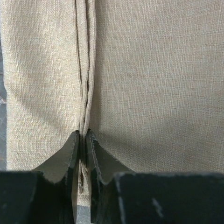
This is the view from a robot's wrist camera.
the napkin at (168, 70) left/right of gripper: right
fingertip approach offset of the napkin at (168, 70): 2 centimetres
